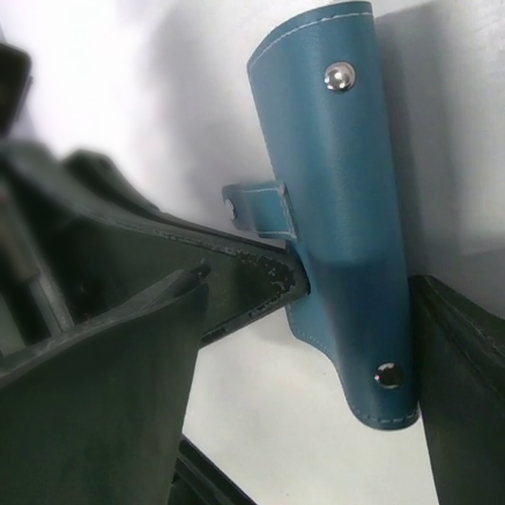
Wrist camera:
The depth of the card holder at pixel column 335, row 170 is 12 centimeters.
